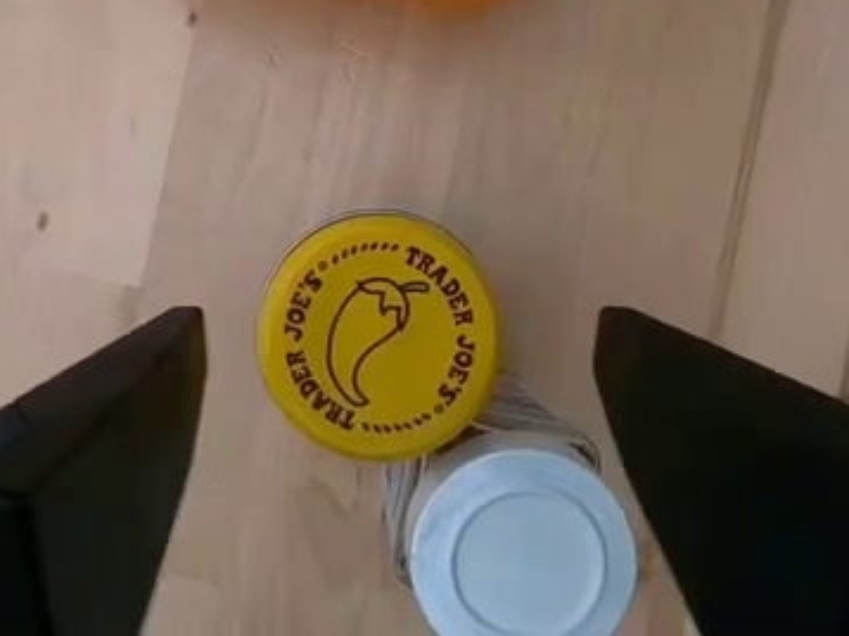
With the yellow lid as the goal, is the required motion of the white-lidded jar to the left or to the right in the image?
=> Left
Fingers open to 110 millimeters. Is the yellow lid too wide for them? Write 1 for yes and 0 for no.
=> 0
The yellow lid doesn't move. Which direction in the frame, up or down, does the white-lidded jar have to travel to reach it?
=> Up
